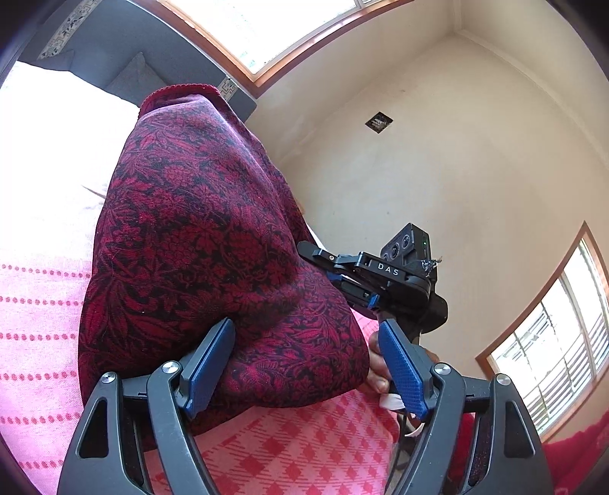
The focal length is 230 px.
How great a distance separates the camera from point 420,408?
6.1cm

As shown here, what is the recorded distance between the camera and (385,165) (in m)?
1.619

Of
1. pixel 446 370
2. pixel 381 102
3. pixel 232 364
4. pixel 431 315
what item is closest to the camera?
pixel 446 370

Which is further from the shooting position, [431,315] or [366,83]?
[366,83]

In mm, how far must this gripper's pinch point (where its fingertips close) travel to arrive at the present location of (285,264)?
34

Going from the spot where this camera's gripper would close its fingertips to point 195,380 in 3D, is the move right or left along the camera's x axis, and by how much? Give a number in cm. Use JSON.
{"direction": "left", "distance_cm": 3.9}

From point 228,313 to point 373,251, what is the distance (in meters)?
1.597

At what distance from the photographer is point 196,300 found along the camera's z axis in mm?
97

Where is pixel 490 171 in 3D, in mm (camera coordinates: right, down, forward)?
(1334, -623, 1236)

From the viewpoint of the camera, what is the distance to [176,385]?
0.222 ft

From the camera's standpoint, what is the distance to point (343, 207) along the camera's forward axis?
5.720 ft

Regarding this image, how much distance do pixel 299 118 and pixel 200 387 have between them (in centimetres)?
201.2

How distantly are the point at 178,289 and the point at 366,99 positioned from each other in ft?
7.291

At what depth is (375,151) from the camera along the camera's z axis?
1658 millimetres

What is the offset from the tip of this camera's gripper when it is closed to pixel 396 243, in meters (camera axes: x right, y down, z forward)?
(0.124, -0.055, 0.177)

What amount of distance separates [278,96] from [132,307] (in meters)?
1.782

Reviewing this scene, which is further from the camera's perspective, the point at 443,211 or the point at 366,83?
the point at 366,83

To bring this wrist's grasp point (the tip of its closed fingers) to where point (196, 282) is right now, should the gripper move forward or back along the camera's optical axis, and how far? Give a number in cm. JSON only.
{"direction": "back", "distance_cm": 3.2}

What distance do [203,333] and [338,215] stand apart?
1.720 m

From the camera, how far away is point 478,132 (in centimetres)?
126.9

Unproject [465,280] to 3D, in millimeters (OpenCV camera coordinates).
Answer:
(1061, 152, 1305)

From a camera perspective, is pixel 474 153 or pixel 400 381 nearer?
pixel 400 381

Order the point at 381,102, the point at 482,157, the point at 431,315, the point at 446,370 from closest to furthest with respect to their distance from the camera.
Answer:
the point at 446,370 → the point at 431,315 → the point at 482,157 → the point at 381,102

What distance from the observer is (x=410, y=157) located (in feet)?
5.032

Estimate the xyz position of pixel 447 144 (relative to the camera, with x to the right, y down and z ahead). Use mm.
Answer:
(1069, -859, 1404)

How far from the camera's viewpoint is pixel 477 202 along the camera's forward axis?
4.232 ft

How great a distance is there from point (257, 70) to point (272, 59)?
0.445ft
